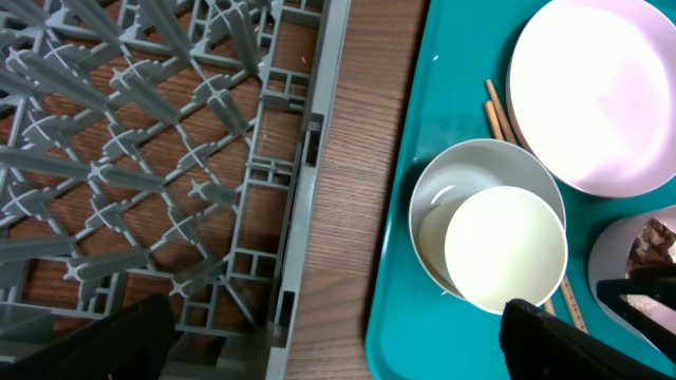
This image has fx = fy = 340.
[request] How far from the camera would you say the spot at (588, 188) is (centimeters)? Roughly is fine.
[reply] 29 centimeters, roughly.
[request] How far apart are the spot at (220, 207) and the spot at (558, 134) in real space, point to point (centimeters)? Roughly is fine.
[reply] Somewhere around 30 centimeters.
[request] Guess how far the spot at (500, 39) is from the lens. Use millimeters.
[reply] Somewhere near 308 millimeters.
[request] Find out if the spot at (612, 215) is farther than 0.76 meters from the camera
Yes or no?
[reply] No.
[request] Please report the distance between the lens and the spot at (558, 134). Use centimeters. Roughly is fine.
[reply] Somewhere near 30 centimeters.
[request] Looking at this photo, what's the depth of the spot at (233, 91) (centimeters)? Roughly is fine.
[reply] Around 28 centimeters.
